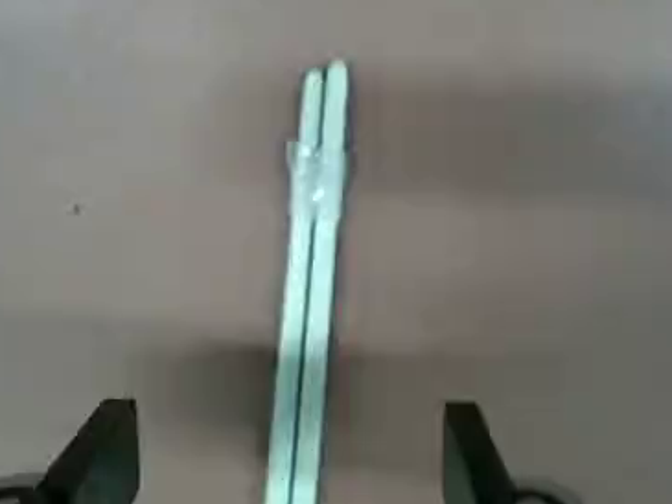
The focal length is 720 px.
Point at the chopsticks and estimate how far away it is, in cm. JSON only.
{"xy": [312, 317], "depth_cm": 19.3}
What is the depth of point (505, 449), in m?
0.199
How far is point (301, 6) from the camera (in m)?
0.182
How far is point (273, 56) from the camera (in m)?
0.184
